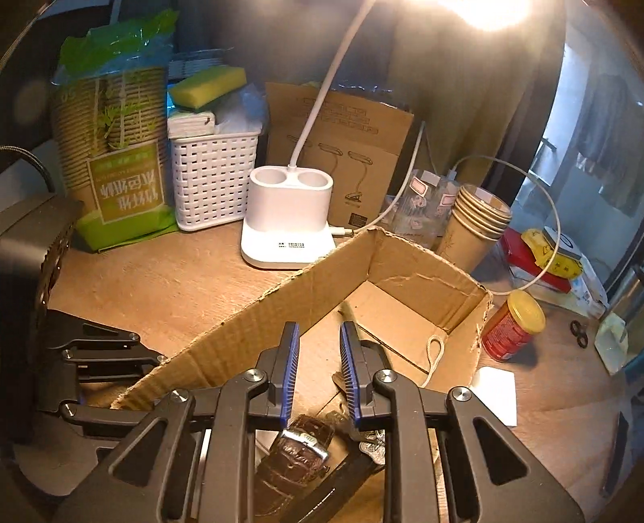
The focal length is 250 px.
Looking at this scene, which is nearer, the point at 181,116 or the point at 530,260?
the point at 181,116

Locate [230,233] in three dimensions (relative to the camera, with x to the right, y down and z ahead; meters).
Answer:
(-0.106, -0.036, 0.283)

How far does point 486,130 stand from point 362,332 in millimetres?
364

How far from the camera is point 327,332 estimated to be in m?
0.206

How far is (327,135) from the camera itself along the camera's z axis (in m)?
0.254

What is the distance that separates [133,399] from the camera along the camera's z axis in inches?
3.32

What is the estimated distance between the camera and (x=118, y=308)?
0.584ft

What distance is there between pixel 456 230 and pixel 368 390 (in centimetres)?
24.1

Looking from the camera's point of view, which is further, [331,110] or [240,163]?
[240,163]

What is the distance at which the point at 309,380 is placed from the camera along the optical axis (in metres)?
0.172

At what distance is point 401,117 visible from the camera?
20.1 cm

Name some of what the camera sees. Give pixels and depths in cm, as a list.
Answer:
- yellow lid [527, 311]: 17.9 cm
- white card [495, 394]: 14.9 cm
- brown leather watch strap [298, 450]: 8.5 cm

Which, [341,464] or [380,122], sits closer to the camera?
[341,464]

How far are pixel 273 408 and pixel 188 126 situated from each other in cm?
23.5

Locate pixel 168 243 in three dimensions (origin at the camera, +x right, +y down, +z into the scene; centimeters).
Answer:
(-17.4, -2.2, 25.1)

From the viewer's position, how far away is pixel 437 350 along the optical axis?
0.202m

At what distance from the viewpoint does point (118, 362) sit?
98 millimetres

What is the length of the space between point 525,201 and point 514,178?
69.77 inches
